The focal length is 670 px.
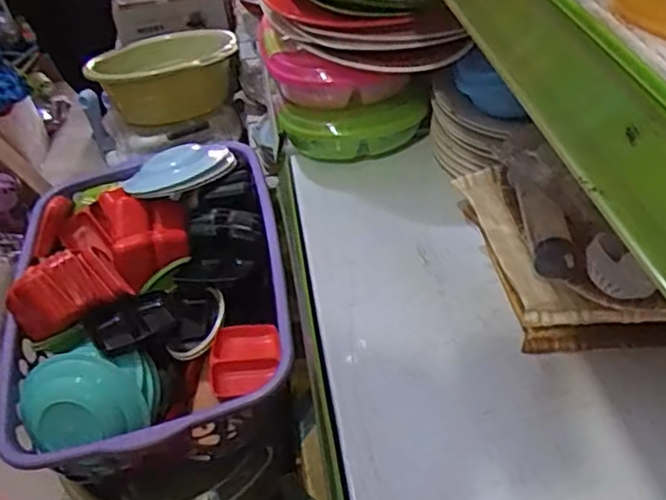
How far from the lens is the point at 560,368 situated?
1.767 feet

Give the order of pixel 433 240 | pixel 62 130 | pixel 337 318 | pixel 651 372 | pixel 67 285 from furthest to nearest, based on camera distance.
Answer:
pixel 62 130, pixel 67 285, pixel 433 240, pixel 337 318, pixel 651 372

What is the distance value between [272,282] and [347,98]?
0.226m

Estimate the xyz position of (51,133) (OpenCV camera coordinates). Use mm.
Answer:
(-1106, -456, 2642)

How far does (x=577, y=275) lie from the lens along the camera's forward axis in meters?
0.482

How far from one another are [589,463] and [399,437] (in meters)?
0.137

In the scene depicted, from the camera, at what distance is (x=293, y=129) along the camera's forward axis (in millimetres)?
757

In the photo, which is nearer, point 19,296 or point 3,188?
point 19,296

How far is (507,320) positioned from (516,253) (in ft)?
0.225

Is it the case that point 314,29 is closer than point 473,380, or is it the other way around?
point 473,380

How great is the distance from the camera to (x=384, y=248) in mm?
656

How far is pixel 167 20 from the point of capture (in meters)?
1.299

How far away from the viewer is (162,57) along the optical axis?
119.7 cm

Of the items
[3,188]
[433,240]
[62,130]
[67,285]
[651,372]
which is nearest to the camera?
[651,372]

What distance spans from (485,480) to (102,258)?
526 millimetres

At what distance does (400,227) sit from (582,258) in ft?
0.784

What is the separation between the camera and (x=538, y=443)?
500 mm

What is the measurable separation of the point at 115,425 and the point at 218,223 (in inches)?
10.85

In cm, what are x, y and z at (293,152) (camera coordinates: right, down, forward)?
(-4.7, -11.5, 79.3)

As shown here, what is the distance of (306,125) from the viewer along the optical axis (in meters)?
0.718

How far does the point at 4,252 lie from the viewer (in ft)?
6.518

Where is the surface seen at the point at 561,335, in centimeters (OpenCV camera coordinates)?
(17.7, 6.6, 52.2)
